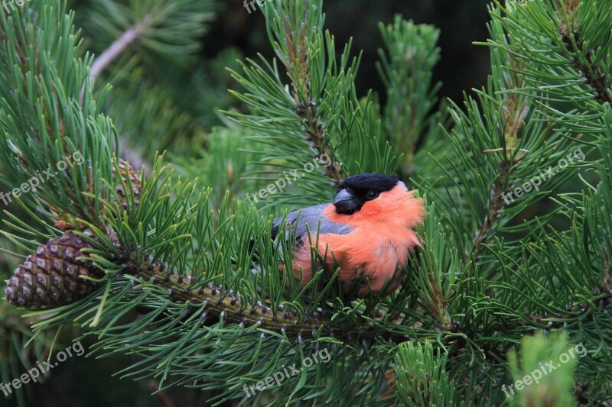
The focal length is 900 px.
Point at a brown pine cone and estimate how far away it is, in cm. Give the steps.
Pixel: (53, 275)
Edge pixels: (7, 299), (91, 247)
Apparent span = √((91 − 7)² + (299 − 247)²) = 99 px
Actual span ≈ 4.7 cm
Distance = focal length × actual span / apparent span = 900 × 4.7 / 99 = 42.7 cm
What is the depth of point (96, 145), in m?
0.426
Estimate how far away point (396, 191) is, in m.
0.554
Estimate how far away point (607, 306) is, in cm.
43.3
